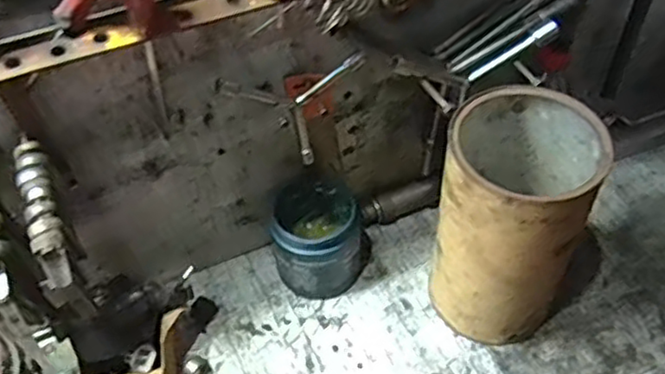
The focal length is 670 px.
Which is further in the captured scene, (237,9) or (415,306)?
(415,306)

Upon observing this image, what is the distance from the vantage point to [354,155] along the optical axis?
0.715 m

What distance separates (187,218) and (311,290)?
5.95 inches

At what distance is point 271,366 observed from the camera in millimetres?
670

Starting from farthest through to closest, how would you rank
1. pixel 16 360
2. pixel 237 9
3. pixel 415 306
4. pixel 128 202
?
pixel 415 306 → pixel 128 202 → pixel 16 360 → pixel 237 9

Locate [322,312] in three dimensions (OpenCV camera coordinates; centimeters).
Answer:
(-1.1, 13.3, 70.6)

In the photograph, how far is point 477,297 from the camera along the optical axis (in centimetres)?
61.5

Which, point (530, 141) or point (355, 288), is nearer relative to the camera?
point (530, 141)

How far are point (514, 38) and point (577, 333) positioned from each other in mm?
305

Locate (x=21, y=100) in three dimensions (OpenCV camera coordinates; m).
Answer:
(-0.229, -0.064, 0.493)

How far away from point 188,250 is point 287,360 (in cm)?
15.7

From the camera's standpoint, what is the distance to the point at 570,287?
2.305 ft

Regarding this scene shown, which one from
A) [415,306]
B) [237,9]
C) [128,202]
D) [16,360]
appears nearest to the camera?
[237,9]

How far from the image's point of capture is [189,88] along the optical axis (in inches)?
22.09

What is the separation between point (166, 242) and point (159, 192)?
0.262 feet

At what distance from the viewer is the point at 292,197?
0.730 metres

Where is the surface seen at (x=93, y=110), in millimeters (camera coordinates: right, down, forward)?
(-191, -61, 535)

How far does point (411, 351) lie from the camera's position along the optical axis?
673 mm

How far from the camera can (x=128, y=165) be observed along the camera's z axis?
0.591 meters

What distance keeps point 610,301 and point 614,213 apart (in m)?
0.124

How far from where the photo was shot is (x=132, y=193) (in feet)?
2.035

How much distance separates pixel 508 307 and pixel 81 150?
40.1 centimetres
